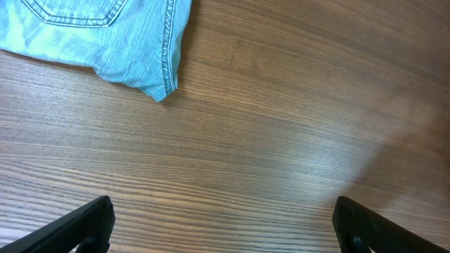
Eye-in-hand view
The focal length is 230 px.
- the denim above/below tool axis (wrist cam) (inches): up 2.0
